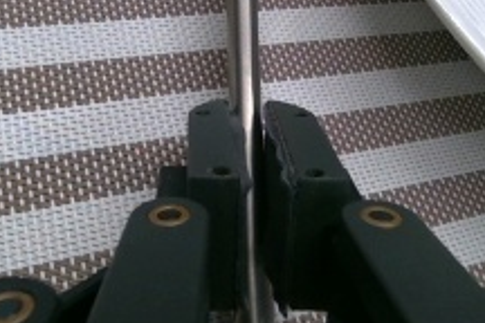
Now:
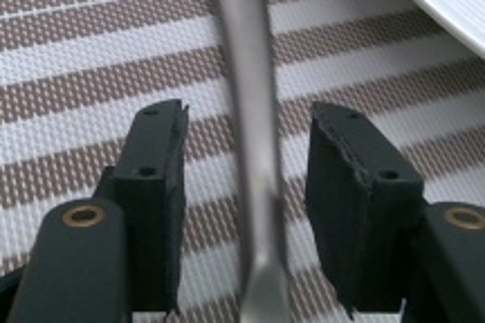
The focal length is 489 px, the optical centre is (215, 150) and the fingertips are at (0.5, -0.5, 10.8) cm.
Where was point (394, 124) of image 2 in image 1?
[398, 156]
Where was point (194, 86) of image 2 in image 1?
[187, 95]
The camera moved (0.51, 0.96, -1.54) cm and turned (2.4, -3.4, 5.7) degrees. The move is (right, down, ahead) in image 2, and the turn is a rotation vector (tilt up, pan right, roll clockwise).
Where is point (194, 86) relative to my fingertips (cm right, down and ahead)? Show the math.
Same point in image 1: (187, 95)
Lens distortion: small
Corrected for the turn = (187, 95) rotated by (-2.4, 3.4, -5.7) degrees = (212, 117)
Parallax in y = 117 - 86 = 31 px
Pixels from centre = 117 - 150 = -33 px
Depth = (focal length * move down - pixels from centre * move ahead) / parallax = (489 * 0.96 - (-33) * (-1.54)) / 31 = (469.44 - 50.82) / 31 = 418.62 / 31 = 13.5 cm
Right of the camera = (x - centre x) * depth / focal length = (194 - 215) * 13.5 / 489 = -0.6 cm
Down from the camera = (y - centre y) * depth / focal length = (86 - 150) * 13.5 / 489 = -1.8 cm
Offset = (right, down, depth) - fingertips = (-0.6, -1.8, 13.5) - (0.5, -0.5, 10.8) = (-1.1, -1.3, 2.7) cm
Between the fingers? no
